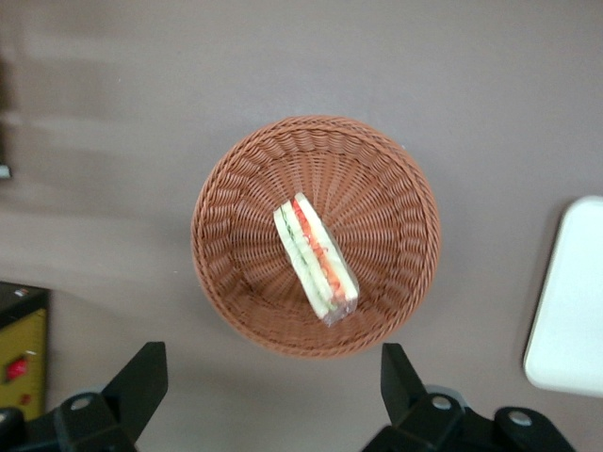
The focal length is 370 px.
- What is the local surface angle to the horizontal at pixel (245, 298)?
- Approximately 58 degrees.
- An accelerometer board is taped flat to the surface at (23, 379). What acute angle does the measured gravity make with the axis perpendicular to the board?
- Approximately 88 degrees.
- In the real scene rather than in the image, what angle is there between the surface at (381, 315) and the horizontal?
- Approximately 60 degrees.
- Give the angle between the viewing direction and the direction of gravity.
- Approximately 9 degrees.
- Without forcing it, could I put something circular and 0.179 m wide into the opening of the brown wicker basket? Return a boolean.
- True
